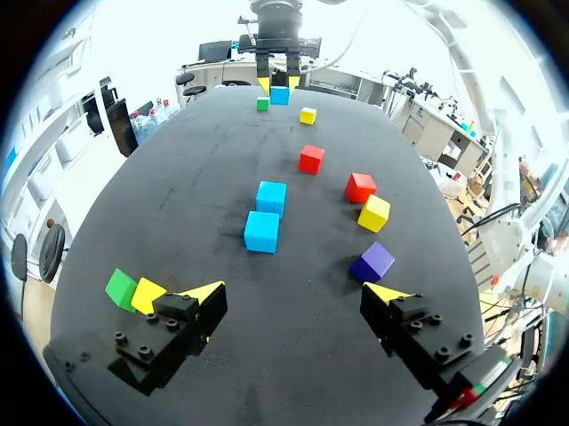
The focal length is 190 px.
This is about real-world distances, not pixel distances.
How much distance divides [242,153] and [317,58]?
253.3cm

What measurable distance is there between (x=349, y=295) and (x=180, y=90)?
3.08 meters

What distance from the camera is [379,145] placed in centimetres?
38.6

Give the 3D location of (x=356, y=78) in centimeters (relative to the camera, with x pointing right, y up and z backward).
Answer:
(90.9, 200.6, -204.6)

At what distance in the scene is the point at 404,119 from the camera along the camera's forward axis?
1.70 metres

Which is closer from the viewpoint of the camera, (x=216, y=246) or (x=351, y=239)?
(x=216, y=246)

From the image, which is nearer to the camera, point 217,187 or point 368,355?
point 368,355

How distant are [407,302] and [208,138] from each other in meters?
0.39

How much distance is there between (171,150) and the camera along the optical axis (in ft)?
0.95

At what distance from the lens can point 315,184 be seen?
0.875 feet

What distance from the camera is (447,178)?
1497mm

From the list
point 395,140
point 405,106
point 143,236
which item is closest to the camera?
point 143,236

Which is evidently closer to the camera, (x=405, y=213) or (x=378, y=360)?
(x=378, y=360)

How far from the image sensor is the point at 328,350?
0.445ft

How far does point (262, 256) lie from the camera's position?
189mm

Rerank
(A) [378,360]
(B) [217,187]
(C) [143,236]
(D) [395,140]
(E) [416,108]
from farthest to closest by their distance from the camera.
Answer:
(E) [416,108] > (D) [395,140] > (B) [217,187] > (C) [143,236] > (A) [378,360]

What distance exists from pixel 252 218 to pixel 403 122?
2332 mm

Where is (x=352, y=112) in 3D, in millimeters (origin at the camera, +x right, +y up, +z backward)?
(189, 335, -508)

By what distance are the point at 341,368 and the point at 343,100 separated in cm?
75.5

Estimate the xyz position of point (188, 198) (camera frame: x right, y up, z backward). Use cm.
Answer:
(-14.1, 2.5, -22.4)

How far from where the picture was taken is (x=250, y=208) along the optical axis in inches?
8.91

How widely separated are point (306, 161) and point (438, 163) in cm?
219.3

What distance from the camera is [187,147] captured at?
0.979 ft
